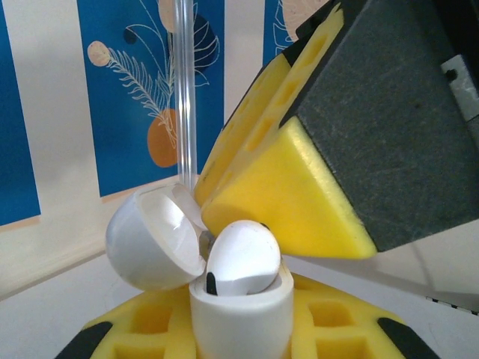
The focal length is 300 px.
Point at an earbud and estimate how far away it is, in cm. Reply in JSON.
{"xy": [245, 256], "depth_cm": 6.1}
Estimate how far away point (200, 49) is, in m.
0.78
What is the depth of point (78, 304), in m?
0.51
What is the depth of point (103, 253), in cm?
69.7
